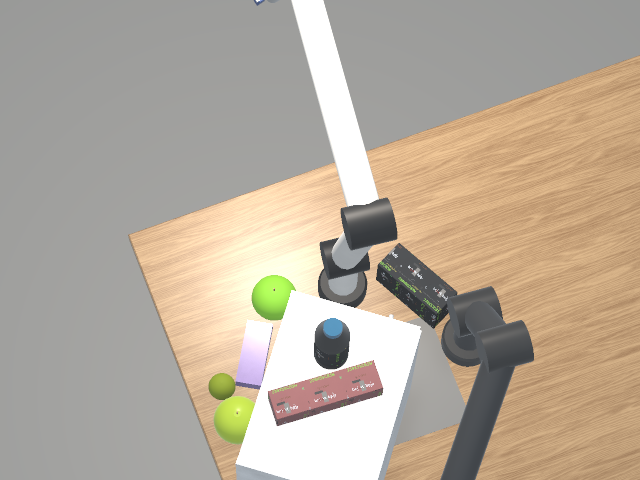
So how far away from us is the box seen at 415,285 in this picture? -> 361 cm
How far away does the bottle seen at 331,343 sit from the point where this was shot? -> 319 cm
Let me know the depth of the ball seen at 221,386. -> 357 cm
